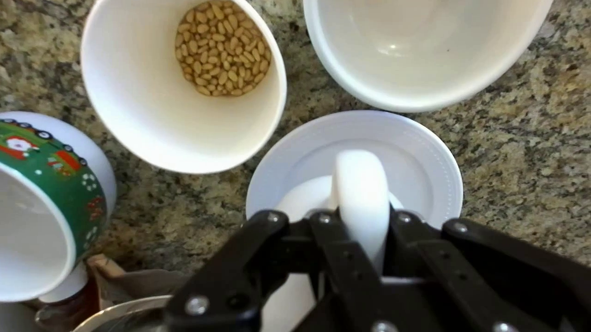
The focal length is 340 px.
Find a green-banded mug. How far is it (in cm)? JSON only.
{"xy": [78, 188], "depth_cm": 21.7}
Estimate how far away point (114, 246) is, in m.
0.322
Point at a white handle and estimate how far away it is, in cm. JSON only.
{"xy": [362, 180], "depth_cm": 14.0}
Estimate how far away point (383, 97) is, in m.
0.201
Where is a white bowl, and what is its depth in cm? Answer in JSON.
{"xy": [392, 78], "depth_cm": 21.7}
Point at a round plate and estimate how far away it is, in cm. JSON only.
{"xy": [429, 170], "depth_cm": 28.1}
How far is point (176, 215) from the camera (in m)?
0.306
